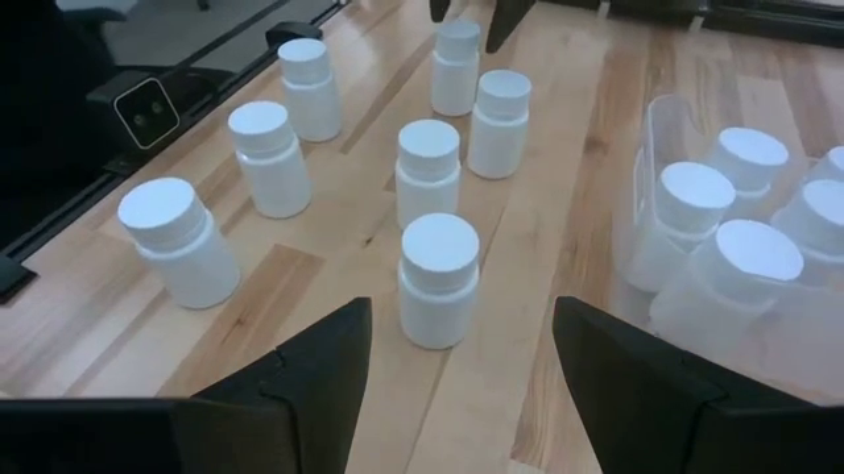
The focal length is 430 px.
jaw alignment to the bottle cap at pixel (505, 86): right by 4.4 cm; up by 5.2 cm
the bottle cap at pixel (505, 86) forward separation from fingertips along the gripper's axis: 20.8 cm
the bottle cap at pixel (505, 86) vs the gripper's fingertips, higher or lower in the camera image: higher
